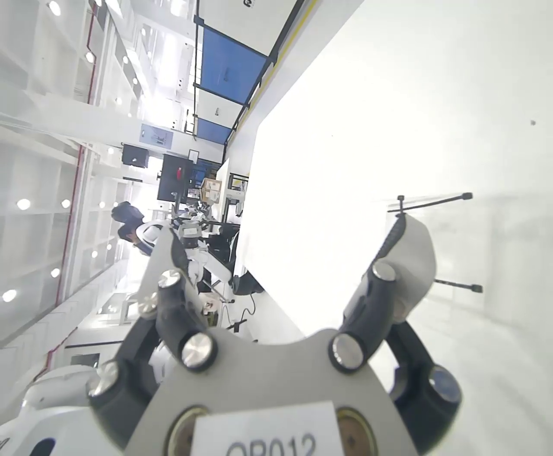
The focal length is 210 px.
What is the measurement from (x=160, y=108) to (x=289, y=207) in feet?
21.224

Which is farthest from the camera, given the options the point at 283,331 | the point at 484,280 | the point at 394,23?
the point at 283,331

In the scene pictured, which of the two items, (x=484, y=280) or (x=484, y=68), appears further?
(x=484, y=68)

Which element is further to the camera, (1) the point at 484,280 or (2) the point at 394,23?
(2) the point at 394,23

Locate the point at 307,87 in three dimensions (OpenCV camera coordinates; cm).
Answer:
(6.6, -30.3, 45.5)

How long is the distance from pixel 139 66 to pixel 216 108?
2978mm

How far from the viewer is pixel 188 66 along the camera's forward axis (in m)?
5.106

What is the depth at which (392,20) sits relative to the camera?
26.5 centimetres

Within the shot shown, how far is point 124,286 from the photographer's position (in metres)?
5.283

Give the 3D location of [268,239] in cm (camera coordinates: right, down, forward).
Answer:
(-3.0, 6.4, 55.6)

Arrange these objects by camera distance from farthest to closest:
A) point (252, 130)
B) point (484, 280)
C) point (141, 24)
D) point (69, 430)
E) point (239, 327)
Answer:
point (141, 24)
point (252, 130)
point (239, 327)
point (69, 430)
point (484, 280)

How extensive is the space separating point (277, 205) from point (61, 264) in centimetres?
683.9

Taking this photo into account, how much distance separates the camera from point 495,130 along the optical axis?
0.517ft

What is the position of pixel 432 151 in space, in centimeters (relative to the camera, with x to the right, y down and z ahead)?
(15.5, -6.7, 19.9)

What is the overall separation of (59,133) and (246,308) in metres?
5.840

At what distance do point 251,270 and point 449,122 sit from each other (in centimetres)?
58.8

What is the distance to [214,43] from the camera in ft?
8.641

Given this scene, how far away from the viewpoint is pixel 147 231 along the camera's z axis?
5.158 ft

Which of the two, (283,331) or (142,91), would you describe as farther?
(142,91)

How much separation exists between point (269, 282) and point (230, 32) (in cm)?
324.5

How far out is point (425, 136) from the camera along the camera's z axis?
0.208m

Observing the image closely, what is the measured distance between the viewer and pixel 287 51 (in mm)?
2368

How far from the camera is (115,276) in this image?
17.046 ft
